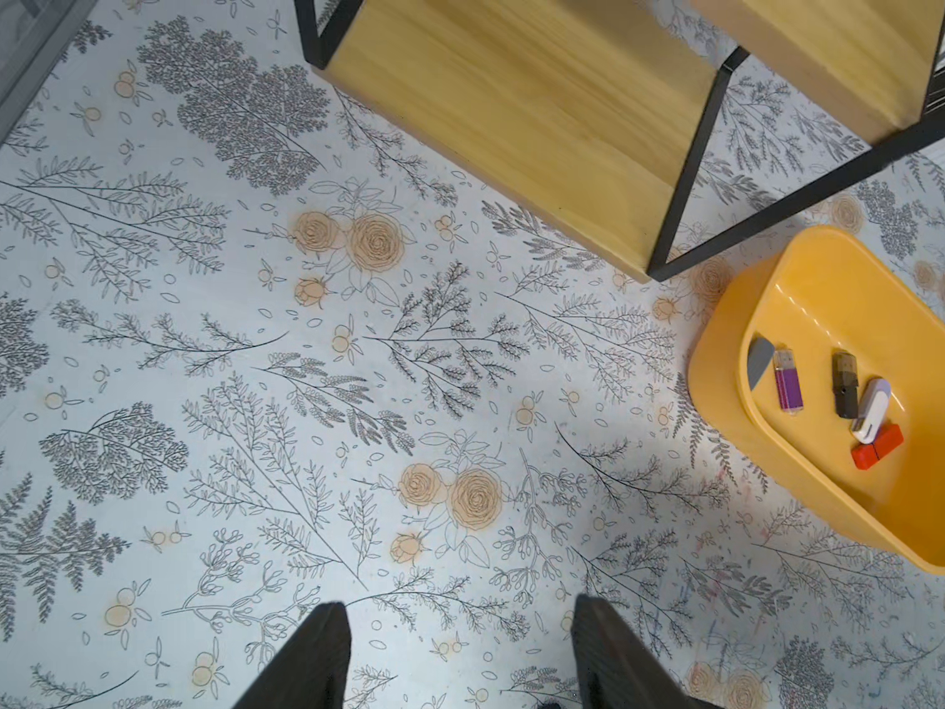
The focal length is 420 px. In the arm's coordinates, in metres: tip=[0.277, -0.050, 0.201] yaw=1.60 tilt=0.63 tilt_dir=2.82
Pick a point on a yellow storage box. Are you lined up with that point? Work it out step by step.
Yellow storage box: pixel (820, 298)
Where the gripper would land if lowered vertically: (381, 492)
Offset right in the image: about 0.356 m
Offset up in the image: about 0.138 m
Image right, in the arm's axes = (cos(yaw), sin(yaw)) = (cos(1.60), sin(1.60)) = (-0.029, 1.000)
Image up, in the arm's axes = (-sin(yaw), cos(yaw)) = (-1.000, -0.029)
Move = offset right * image right + offset up * image up = 0.356 * (-0.029, 1.000) + 0.138 * (-1.000, -0.029) = (-0.148, 0.352) m
Target = tip + move = (0.277, -0.050) + (-0.148, 0.352) = (0.129, 0.302) m
Length of the move = sqrt((-0.148)^2 + 0.352^2) = 0.382 m
Lined up (within 0.02 m)? 0.382 >= 0.02, so no
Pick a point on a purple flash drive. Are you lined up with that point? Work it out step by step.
Purple flash drive: pixel (782, 361)
Where the gripper would land if lowered vertically: (381, 492)
Offset right in the image: about 0.330 m
Offset up in the image: about 0.089 m
Image right, in the arm's axes = (cos(yaw), sin(yaw)) = (cos(1.60), sin(1.60)) = (-0.029, 1.000)
Image up, in the arm's axes = (-sin(yaw), cos(yaw)) = (-1.000, -0.029)
Move = offset right * image right + offset up * image up = 0.330 * (-0.029, 1.000) + 0.089 * (-1.000, -0.029) = (-0.099, 0.327) m
Target = tip + move = (0.277, -0.050) + (-0.099, 0.327) = (0.178, 0.277) m
Length of the move = sqrt((-0.099)^2 + 0.327^2) = 0.342 m
Lined up (within 0.02 m)? 0.342 >= 0.02, so no
